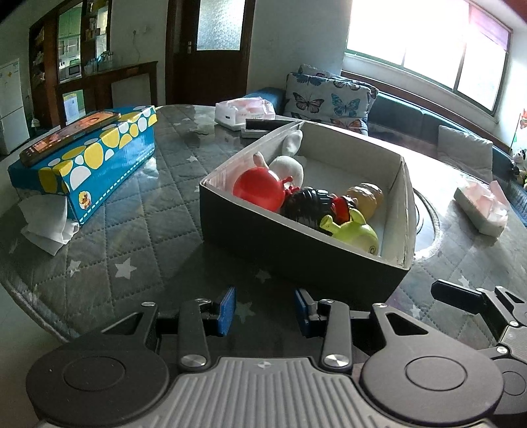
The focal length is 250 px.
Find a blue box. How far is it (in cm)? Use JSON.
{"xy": [99, 161], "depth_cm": 24.4}
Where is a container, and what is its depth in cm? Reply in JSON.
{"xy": [296, 244], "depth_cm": 18.5}
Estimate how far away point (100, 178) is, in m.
0.260
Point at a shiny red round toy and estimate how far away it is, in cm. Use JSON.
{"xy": [260, 189], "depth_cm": 21.4}
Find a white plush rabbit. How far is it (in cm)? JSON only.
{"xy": [288, 166], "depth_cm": 29.5}
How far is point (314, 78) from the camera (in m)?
1.447
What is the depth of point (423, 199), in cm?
38.7
